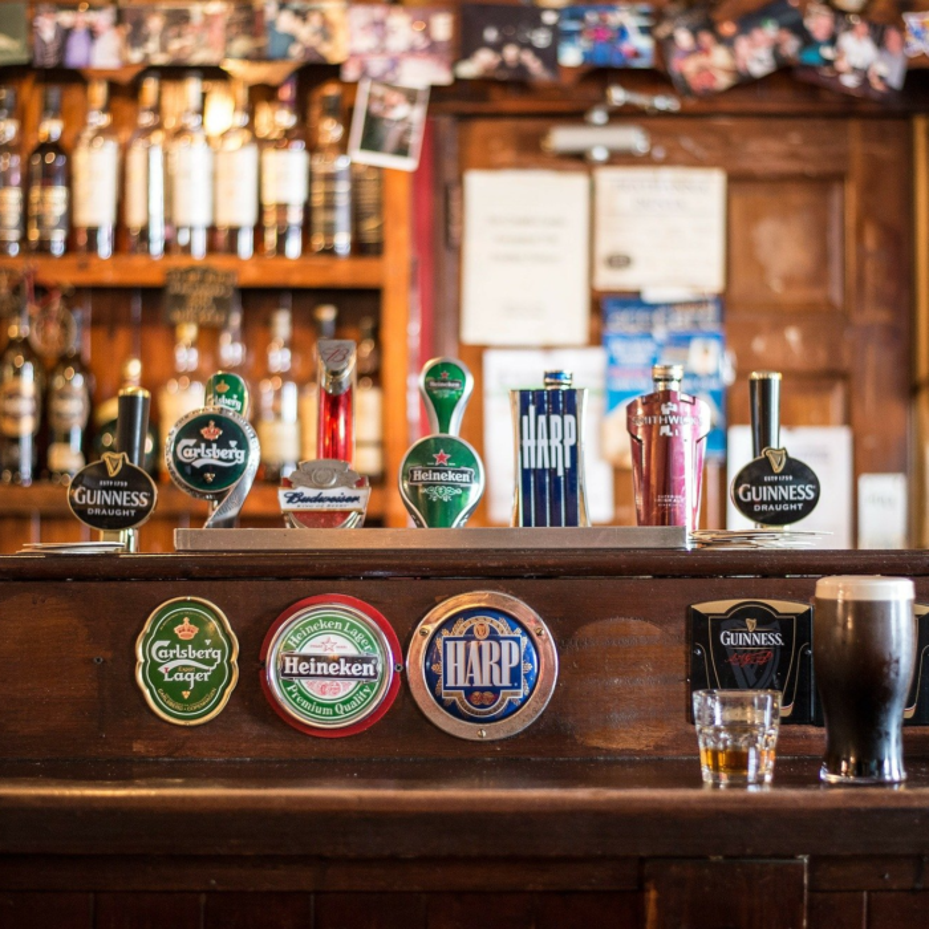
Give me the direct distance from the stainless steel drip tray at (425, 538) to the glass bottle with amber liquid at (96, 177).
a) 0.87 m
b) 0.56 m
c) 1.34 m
c
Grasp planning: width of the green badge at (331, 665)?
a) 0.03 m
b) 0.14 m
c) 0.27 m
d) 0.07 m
b
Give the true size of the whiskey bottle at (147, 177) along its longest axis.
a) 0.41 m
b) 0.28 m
b
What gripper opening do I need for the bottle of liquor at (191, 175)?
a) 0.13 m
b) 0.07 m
b
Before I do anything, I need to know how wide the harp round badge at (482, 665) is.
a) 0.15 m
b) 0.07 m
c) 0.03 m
a
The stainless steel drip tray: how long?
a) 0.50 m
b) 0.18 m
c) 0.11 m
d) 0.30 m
a
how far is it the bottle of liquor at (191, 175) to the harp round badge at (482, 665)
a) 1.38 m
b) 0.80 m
a
